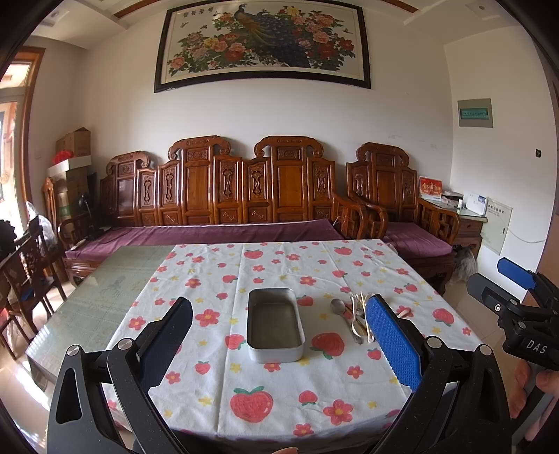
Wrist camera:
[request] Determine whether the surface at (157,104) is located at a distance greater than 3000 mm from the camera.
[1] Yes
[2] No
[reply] 2
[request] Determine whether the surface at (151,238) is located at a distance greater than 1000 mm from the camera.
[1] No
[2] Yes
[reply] 2
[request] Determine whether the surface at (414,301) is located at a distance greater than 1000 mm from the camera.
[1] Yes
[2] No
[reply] 2
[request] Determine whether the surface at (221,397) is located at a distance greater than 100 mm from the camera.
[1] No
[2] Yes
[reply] 2
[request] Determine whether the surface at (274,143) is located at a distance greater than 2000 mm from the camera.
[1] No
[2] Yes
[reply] 1
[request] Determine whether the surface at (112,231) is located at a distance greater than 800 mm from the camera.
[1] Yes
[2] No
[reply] 1
